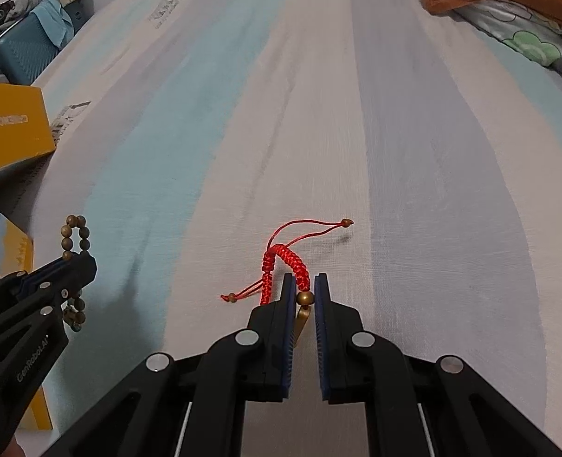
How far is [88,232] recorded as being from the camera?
16.3 cm

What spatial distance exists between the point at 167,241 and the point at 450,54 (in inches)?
20.01

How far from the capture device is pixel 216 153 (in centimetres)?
28.2

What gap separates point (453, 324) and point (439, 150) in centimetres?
17.3

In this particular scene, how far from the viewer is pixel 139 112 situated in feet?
1.159

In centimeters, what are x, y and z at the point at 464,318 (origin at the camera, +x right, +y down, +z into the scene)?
(13.2, 6.8, 17.0)

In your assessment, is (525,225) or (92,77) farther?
(92,77)

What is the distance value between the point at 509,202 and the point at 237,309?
260 millimetres

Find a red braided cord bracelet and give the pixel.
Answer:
[289,259]

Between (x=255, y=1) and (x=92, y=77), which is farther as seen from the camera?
(x=255, y=1)

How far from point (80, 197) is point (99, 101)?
0.243 m

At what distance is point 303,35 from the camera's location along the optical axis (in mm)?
411

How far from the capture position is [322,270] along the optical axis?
0.205m

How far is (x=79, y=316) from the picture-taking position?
0.142 m

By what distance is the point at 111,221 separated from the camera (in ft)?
0.838

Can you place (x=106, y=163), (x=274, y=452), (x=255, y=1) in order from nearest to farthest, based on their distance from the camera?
(x=274, y=452)
(x=106, y=163)
(x=255, y=1)

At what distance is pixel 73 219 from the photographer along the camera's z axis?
148 millimetres

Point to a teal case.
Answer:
(22,45)

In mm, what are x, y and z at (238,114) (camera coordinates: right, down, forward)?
(-51, -131, 312)
